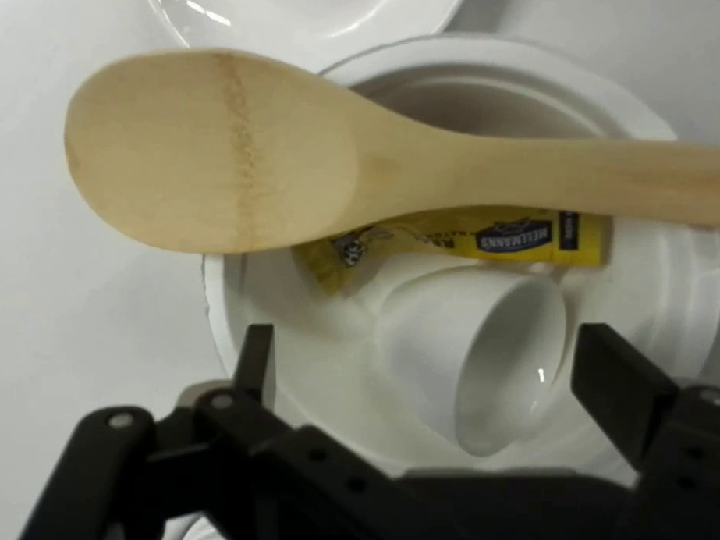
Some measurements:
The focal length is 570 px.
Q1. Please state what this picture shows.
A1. The picture shows a black gripper above a white bowl that holds a small white cup and a yellow packet, with a wooden spoon lying across the top.

Q2. Check which of the spot at column 693, row 320 and the spot at column 601, row 499 is farther from the camera. Reply in plain English.
A2. It would be the spot at column 693, row 320.

Q3. depth check: the cooking stick at column 425, row 169 vs the spot at column 17, row 109, which is farther
Reply in plain English.
A3. Farther: the spot at column 17, row 109

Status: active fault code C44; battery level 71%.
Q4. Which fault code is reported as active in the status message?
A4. The active fault code is C44.

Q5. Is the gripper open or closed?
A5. The gripper is open.

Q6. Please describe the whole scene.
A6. A white bowl rests on a pale surface, containing a small white cup on its side and a yellow Hellmann's packet. A wooden spoon lies across the bowl, and part of another white dish is visible at the top. The dark fingers of a gripper extend into view from the bottom.

